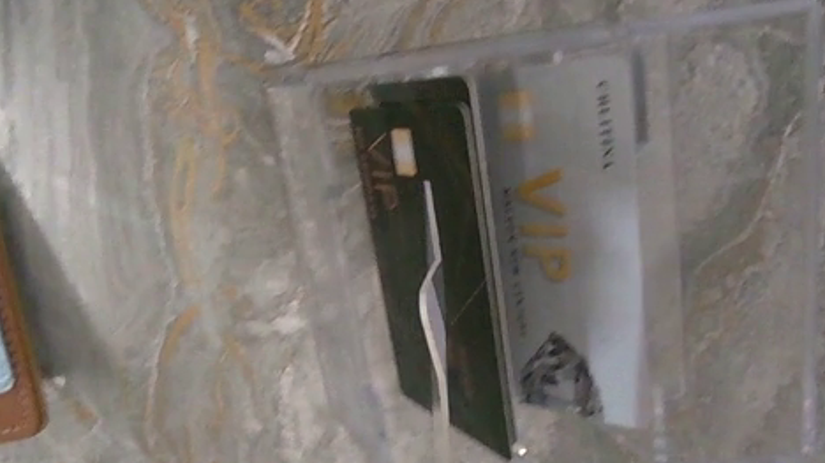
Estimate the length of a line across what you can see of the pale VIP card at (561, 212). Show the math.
True size ~ 8.4 cm
Edges: (552, 63), (575, 411)
Apparent size = sqrt((575 - 552)**2 + (411 - 63)**2) = 349 px
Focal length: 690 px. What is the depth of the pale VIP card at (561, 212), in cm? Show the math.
Depth = focal length * true size / apparent size = 690 * 8.4 / 349 = 16.6 cm
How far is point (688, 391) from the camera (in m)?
0.22
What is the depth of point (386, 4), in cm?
18.2
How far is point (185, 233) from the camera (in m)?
0.20
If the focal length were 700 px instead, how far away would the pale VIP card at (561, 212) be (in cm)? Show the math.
Depth = focal length * true size / apparent size = 700 * 8.4 / 349 = 16.8 cm
